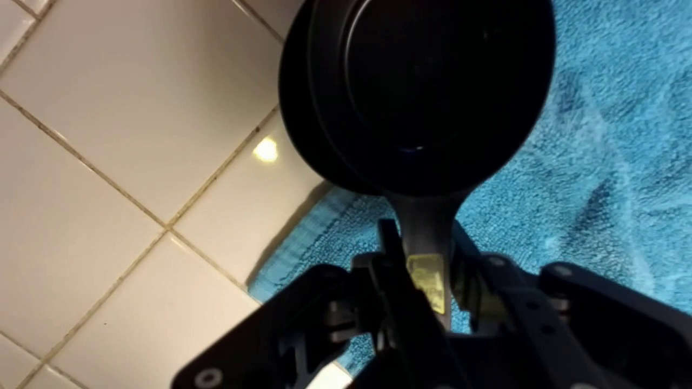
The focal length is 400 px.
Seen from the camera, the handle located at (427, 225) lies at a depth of 0.139 meters.
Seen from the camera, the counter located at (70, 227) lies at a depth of 0.207 meters.
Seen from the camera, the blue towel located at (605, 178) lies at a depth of 0.199 meters.
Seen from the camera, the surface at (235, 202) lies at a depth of 0.206 meters.
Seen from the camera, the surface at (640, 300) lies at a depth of 0.106 meters.
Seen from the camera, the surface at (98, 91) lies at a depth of 0.190 meters.
